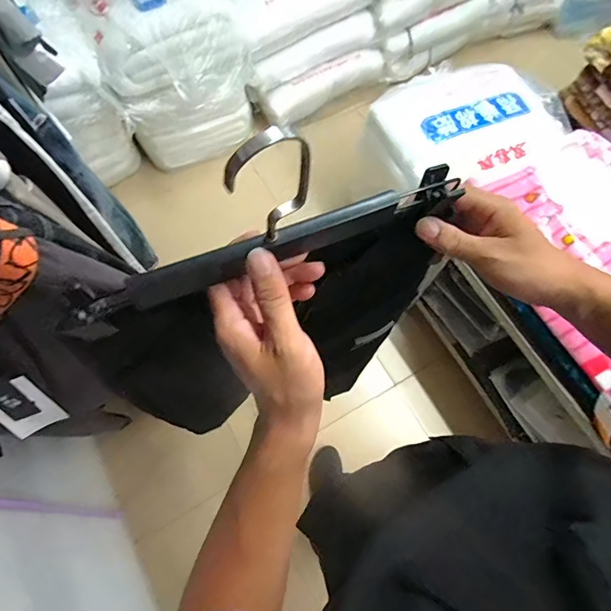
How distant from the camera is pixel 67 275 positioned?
489 millimetres

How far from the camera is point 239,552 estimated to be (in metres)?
0.30

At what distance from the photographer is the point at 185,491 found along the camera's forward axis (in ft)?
4.75

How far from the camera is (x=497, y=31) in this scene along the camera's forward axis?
7.441 ft

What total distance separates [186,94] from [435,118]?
32.68 inches

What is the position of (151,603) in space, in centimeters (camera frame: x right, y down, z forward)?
(-38.9, 75.5, 104.9)

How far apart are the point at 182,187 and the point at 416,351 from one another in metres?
1.31

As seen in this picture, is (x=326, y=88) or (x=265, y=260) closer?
(x=265, y=260)

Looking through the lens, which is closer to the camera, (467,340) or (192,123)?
(467,340)

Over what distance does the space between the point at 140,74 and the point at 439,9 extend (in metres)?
1.43

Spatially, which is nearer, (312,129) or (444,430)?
(444,430)

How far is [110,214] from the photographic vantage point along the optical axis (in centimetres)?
106.7

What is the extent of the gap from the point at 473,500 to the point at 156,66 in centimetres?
157.3

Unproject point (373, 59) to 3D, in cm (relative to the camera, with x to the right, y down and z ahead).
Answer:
(32.5, -116.7, 197.6)

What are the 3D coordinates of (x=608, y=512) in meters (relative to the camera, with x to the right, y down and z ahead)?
(0.222, 0.152, 0.308)

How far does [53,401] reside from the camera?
619mm

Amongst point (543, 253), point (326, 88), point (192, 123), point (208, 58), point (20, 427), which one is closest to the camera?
point (543, 253)

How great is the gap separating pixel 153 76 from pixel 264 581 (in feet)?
5.21

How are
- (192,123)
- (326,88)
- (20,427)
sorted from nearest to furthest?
1. (20,427)
2. (192,123)
3. (326,88)

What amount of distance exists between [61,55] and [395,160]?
112.7 cm

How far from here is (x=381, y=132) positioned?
1.37 m

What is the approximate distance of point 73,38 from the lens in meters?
1.37

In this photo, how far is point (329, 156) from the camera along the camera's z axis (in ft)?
7.42
